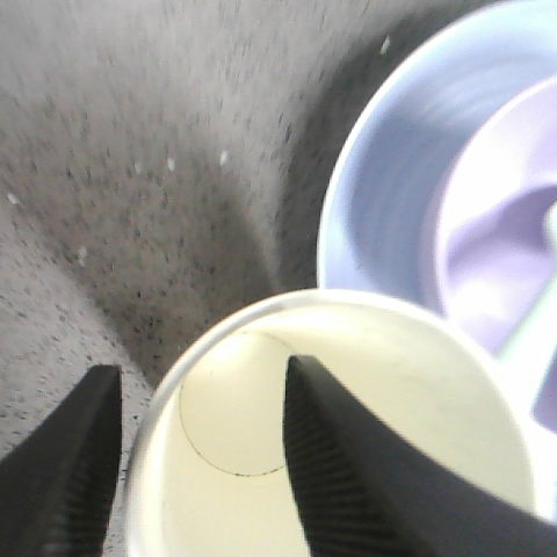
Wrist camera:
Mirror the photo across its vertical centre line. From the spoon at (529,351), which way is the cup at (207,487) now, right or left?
right
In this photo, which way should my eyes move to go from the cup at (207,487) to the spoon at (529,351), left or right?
right
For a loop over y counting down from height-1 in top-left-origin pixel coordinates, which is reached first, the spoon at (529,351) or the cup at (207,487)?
the cup
